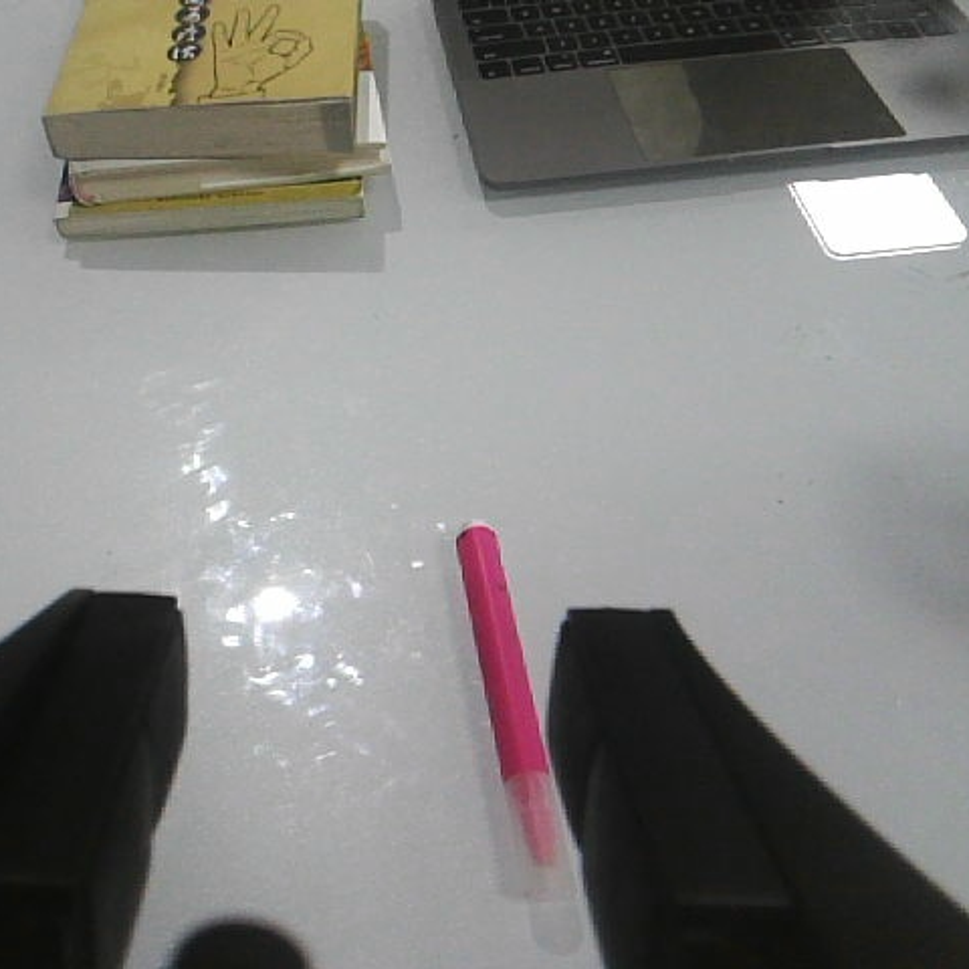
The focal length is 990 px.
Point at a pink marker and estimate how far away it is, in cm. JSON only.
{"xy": [521, 751], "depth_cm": 31.6}
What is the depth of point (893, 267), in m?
0.464
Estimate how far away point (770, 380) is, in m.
0.424
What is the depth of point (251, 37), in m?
0.485
